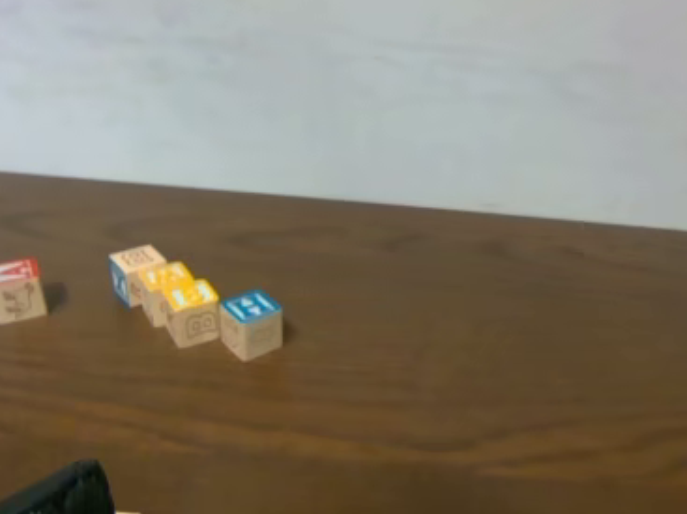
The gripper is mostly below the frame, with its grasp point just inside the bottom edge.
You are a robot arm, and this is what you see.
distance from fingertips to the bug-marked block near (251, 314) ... 29.7 cm
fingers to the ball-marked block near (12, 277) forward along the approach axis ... 28.4 cm
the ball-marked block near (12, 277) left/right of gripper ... left
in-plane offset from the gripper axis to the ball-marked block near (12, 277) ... 25.2 cm left, 8.5 cm down
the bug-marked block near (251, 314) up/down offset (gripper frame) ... 10.1 cm down
